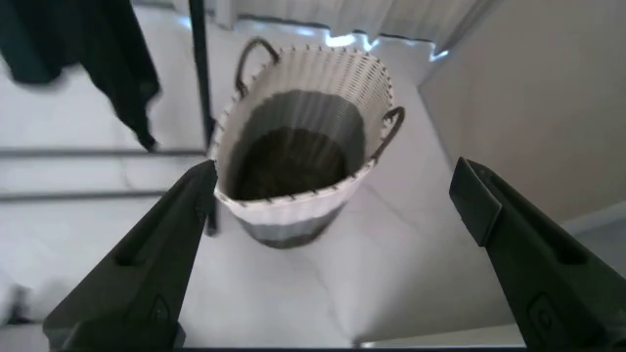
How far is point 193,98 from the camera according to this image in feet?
3.721

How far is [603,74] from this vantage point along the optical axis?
31.81 inches

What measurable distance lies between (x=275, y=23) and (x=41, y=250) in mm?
1177

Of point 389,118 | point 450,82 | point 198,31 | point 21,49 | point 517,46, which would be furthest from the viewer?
point 450,82

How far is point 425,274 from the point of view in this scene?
103.3 cm

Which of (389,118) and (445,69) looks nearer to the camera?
(389,118)

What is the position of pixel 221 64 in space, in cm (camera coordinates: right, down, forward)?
(-35.1, -44.5, 123.8)

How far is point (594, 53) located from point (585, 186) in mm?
352

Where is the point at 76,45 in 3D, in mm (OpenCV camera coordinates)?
(-343, -194, 459)

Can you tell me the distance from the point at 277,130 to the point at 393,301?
24.84 inches

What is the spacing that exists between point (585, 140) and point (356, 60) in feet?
2.156

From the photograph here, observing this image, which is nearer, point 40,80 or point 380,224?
point 40,80

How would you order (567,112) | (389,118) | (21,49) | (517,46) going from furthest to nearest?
(517,46), (567,112), (389,118), (21,49)

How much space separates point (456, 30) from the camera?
4.908 feet

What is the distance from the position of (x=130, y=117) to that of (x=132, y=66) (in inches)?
4.36

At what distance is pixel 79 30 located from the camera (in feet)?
1.444

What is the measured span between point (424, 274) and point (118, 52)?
1002 millimetres

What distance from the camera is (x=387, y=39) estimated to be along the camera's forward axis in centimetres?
152.3

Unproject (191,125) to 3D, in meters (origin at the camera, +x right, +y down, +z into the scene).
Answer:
(-0.409, -0.177, 1.080)

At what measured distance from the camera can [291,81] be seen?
2.672 feet

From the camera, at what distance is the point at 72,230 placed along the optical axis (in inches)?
33.45

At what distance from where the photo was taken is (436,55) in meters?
1.570

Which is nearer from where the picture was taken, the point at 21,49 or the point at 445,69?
the point at 21,49
